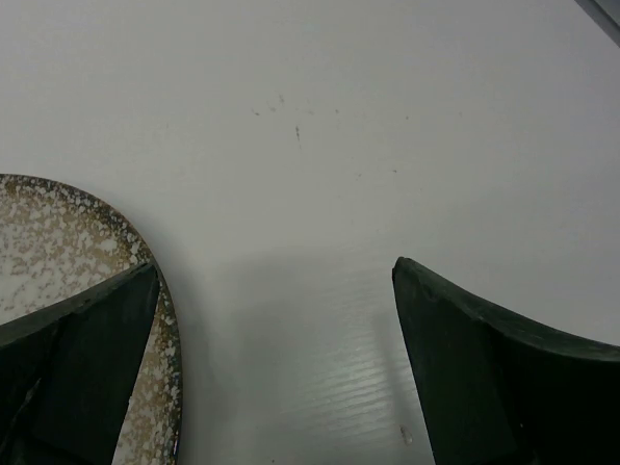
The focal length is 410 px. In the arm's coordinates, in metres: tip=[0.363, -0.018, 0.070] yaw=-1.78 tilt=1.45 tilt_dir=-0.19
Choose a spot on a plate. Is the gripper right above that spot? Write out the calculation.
Plate: pixel (17, 247)
Going straight down, the gripper lands at: (293, 317)
Offset right in the image ≈ -0.149 m
Offset up in the image ≈ 0.042 m
Image right, in the arm's axes = (cos(yaw), sin(yaw)) = (cos(-1.78), sin(-1.78)) = (-0.208, -0.978)
Image up, in the arm's axes = (-sin(yaw), cos(yaw)) = (0.978, -0.208)
Move = offset right × image right + offset up × image up = -0.149 × (-0.208, -0.978) + 0.042 × (0.978, -0.208) = (0.072, 0.137) m
New position = tip + move = (0.363, -0.018) + (0.072, 0.137) = (0.435, 0.119) m
Length of the move = √(0.072² + 0.137²) = 0.155 m
Lined up (within 0.02 m)? 0.155 ≥ 0.02, so no
